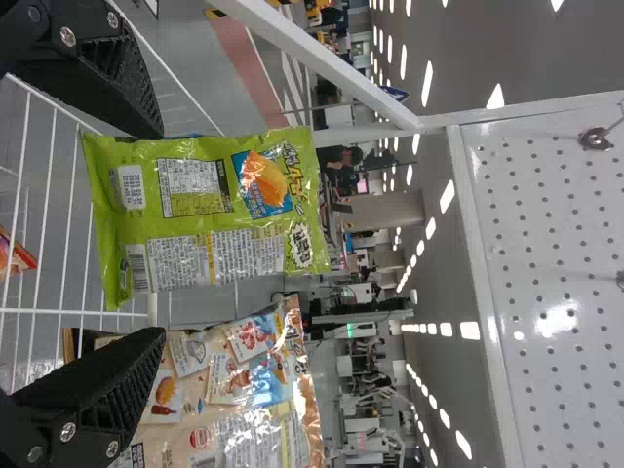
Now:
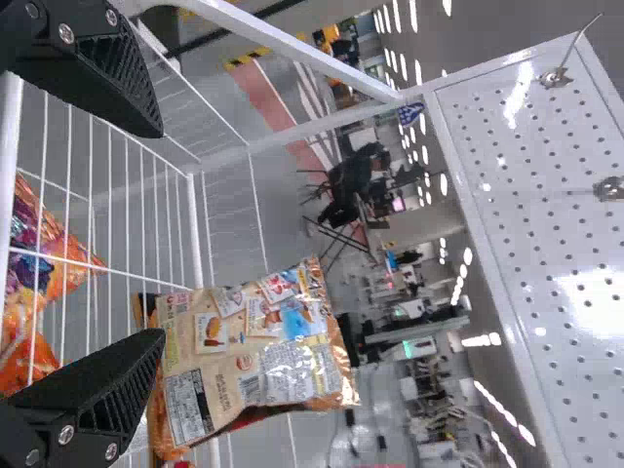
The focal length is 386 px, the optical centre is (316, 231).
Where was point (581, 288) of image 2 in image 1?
[587, 386]
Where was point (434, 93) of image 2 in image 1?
[458, 127]
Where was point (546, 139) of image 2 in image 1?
[575, 209]
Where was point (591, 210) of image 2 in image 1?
[611, 300]
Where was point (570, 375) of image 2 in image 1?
out of view
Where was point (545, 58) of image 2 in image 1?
[586, 114]
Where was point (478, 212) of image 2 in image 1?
[488, 279]
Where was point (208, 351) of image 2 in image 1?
[155, 421]
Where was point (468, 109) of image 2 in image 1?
[495, 156]
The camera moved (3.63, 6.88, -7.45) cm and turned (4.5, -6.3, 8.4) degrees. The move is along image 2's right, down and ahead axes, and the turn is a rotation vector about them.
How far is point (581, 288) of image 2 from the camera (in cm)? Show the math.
Match in image 1: (587, 386)
Lens distortion: small
With the camera's turn undone = (587, 386) rotated by (-4.5, 6.3, -8.4) degrees = (693, 389)
Shift in x = 693 − 581 = 112 px
Pixels from centre = 693 − 316 = 377 px
Depth = (focal length × move right − pixels from centre × move ahead) / shift = (386 × 3.63 − 377 × (-7.45)) / 112 = (1401.18 − (-2808.65)) / 112 = 4209.83 / 112 = 37.6 cm
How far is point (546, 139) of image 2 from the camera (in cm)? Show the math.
Match in image 1: (575, 209)
Lens distortion: small
With the camera's turn undone = (575, 209) rotated by (-4.5, 6.3, -8.4) degrees = (635, 195)
Shift in x = 635 − 546 = 89 px
Pixels from centre = 635 − 316 = 319 px
Depth = (focal length × move right − pixels from centre × move ahead) / shift = (386 × 3.63 − 319 × (-7.45)) / 89 = (1401.18 − (-2376.55)) / 89 = 3777.73 / 89 = 42.4 cm
